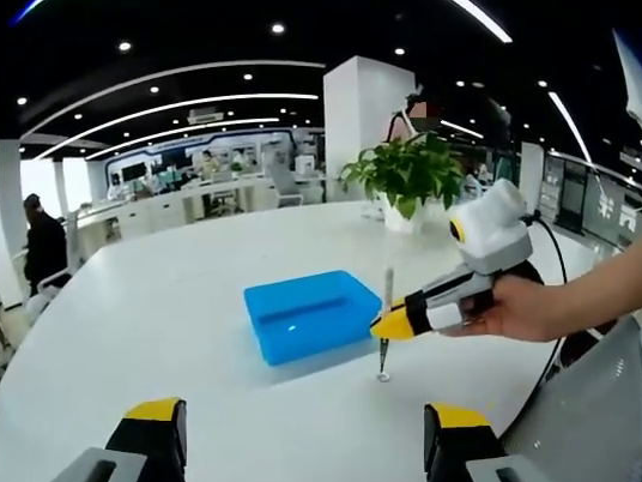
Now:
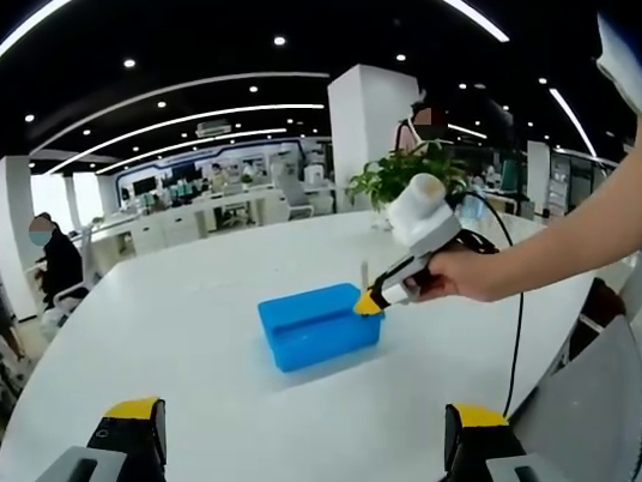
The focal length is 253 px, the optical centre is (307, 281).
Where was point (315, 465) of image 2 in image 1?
[306, 469]
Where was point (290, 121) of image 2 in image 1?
[283, 111]
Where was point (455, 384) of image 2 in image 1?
[454, 381]
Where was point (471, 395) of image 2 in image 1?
[471, 393]
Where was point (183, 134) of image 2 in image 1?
[175, 121]
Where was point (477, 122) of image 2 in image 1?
[472, 121]
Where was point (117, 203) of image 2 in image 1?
[106, 189]
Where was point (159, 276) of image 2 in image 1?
[144, 262]
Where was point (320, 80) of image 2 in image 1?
[316, 71]
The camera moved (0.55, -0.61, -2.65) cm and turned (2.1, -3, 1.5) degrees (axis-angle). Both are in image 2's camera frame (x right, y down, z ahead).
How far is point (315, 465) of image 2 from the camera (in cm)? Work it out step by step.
Match in image 1: (306, 469)
Lens distortion: too large to triangulate
Depth by eye ≈ 20.5 cm
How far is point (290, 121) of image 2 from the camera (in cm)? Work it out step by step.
Match in image 1: (283, 111)
Lens distortion: too large to triangulate
Depth by eye ≈ 477.0 cm
